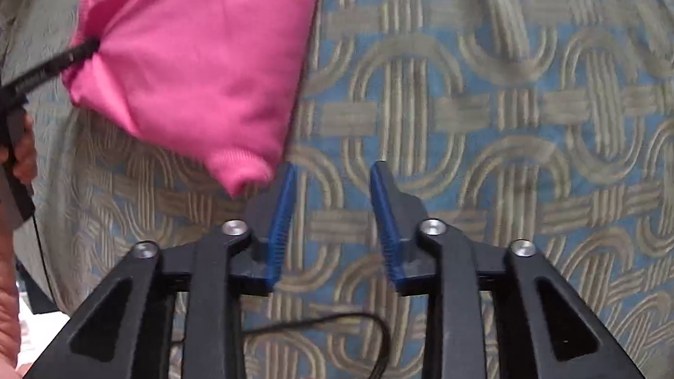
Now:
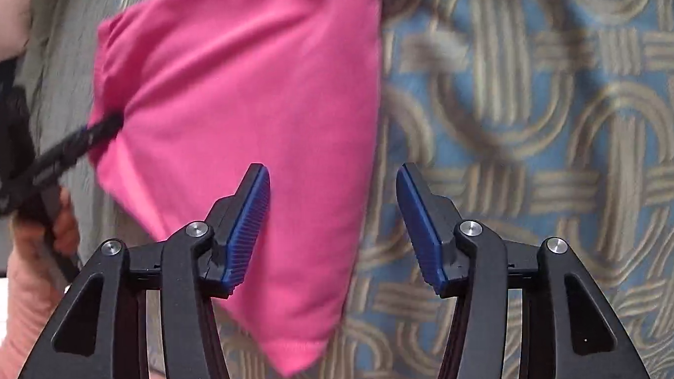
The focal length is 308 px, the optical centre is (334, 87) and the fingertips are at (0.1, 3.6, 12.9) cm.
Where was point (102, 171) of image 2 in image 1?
[76, 85]
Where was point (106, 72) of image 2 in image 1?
out of view
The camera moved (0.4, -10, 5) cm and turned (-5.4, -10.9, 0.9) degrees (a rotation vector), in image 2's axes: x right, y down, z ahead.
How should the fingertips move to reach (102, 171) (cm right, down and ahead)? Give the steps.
Same point in image 1: (76, 85)
Lens distortion: too large to triangulate
Depth by eye ≈ 21.0 cm
Right of the camera ≈ -20.8 cm
Down from the camera ≈ 7.5 cm
Offset = (right, down, depth) - fingertips = (-20.8, 7.5, 21.0) - (0.1, 3.6, 12.9) = (-20.9, 3.9, 8.1) cm
Between the fingers? no
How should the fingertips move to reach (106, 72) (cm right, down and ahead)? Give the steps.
Same point in image 1: out of view, so can't triangulate
Depth by eye ≈ 21.9 cm
Right of the camera ≈ -20.4 cm
Down from the camera ≈ -1.3 cm
Offset = (right, down, depth) - fingertips = (-20.4, -1.3, 21.9) - (0.1, 3.6, 12.9) = (-20.5, -4.9, 9.0) cm
Between the fingers? no
